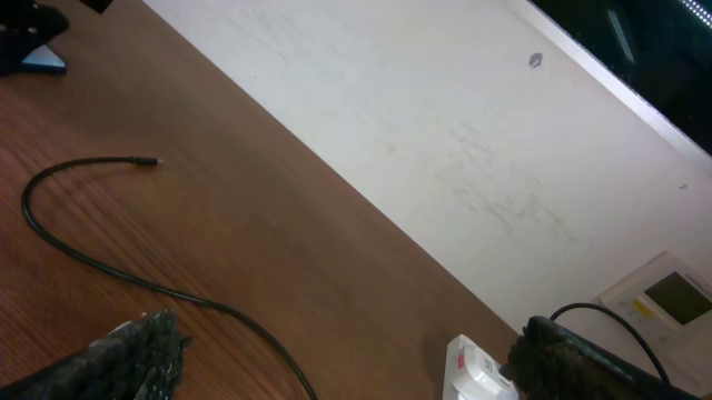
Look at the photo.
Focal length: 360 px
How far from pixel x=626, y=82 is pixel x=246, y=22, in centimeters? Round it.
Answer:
The distance is about 59 centimeters.
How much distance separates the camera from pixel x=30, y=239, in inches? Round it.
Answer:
Around 9 inches.
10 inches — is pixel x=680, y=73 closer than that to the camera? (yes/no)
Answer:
no
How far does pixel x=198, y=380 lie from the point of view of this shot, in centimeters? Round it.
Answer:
I'd estimate 24 centimeters.
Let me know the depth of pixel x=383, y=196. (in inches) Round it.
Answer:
25 inches from the camera.
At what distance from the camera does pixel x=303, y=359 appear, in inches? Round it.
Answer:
Its depth is about 12 inches.
